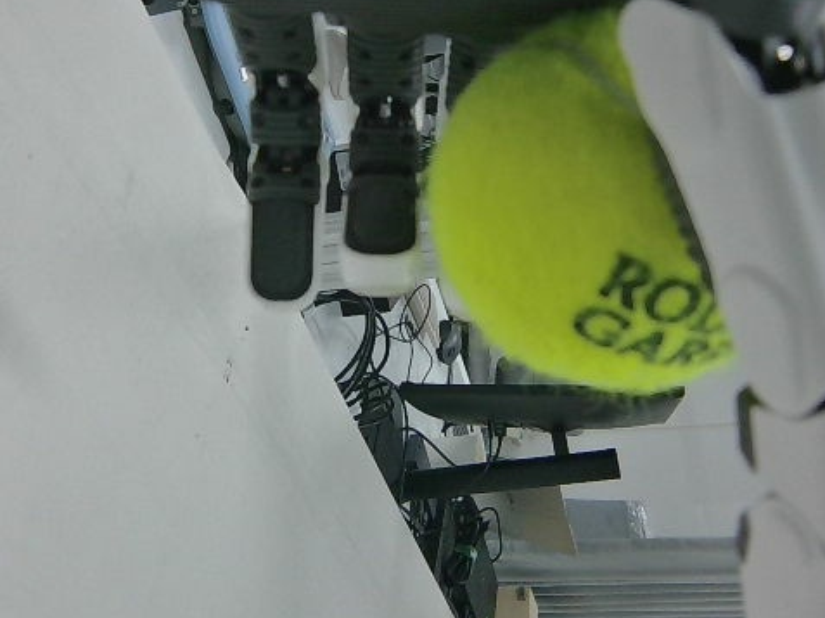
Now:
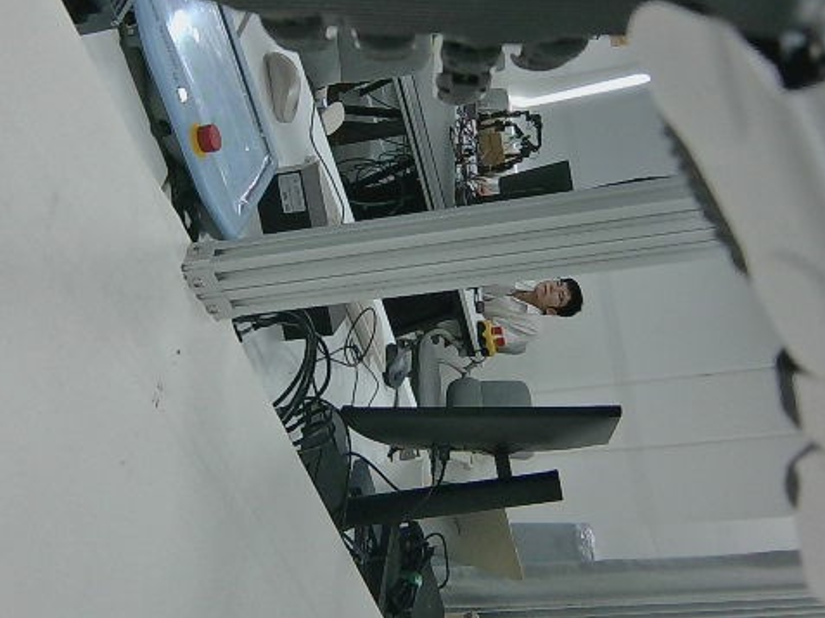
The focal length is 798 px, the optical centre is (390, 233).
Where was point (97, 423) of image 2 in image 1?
[172, 397]
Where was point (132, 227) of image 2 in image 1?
[202, 206]
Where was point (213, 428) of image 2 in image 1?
[279, 403]
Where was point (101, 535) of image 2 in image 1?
[177, 506]
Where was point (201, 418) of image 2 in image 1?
[268, 392]
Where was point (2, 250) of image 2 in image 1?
[84, 229]
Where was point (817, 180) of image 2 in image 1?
moved
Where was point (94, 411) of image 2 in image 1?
[169, 385]
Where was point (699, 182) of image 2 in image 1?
on the gripper
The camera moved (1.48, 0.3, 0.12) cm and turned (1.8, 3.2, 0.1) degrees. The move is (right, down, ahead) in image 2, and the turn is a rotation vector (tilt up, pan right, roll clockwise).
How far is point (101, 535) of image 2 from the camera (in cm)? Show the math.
In image 1: (177, 506)
Lens distortion: small
Corrected for the turn = (177, 506) rotated by (-1.8, -3.2, -0.1) degrees = (126, 540)
Disparity in x = 126 - 101 = 25 px
Pixels from centre = 126 - 390 = -264 px
Depth = (focal length × move right - pixels from centre × move ahead) / disparity = (798 × 1.48 - (-264) × 0.12) / 25 = (1181.04 - (-31.68)) / 25 = 1212.72 / 25 = 48.5 cm
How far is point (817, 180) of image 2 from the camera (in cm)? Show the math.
In image 1: it moved, so can't triangulate
Depth ≈ 9.1 cm
